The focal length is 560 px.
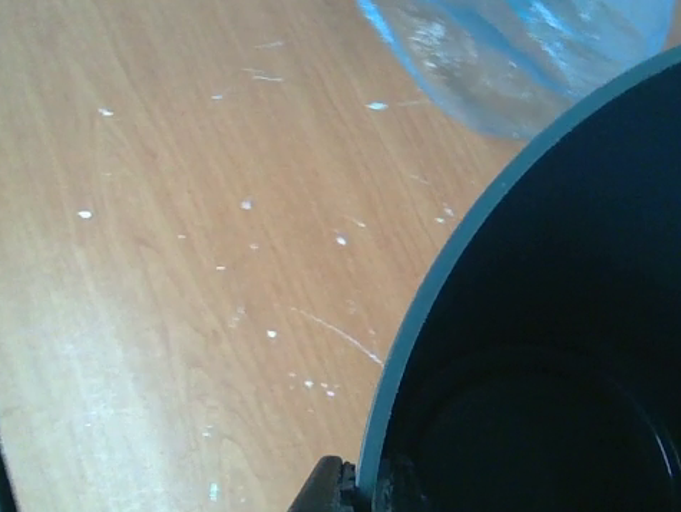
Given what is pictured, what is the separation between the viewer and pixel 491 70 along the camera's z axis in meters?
0.431

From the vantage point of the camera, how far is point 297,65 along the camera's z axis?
43.7cm

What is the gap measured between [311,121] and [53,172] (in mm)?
191

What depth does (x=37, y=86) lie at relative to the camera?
43.8cm

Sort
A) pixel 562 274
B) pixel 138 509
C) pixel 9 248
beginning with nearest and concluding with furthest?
pixel 562 274
pixel 138 509
pixel 9 248

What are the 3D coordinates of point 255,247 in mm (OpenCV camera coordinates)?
(-59, -6, 394)

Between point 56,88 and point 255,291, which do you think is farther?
point 56,88

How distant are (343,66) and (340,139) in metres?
0.062

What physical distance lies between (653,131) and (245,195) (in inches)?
12.67

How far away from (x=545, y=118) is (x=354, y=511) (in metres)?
0.398

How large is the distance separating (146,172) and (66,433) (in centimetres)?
18.6

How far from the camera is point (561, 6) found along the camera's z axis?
442mm

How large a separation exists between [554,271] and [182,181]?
1.024 ft

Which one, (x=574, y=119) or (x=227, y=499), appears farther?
(x=227, y=499)

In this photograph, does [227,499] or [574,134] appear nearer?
[574,134]

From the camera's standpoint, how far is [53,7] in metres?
0.459

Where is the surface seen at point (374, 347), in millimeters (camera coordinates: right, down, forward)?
(23, 61, 370)

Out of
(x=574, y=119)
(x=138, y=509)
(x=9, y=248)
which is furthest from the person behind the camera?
(x=9, y=248)

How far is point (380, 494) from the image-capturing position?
0.247 ft

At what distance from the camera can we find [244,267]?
39.0 centimetres

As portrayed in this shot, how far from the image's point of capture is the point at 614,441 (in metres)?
0.190

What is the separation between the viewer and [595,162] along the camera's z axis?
115 mm

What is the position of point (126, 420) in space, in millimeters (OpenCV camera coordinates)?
(-138, 107, 361)
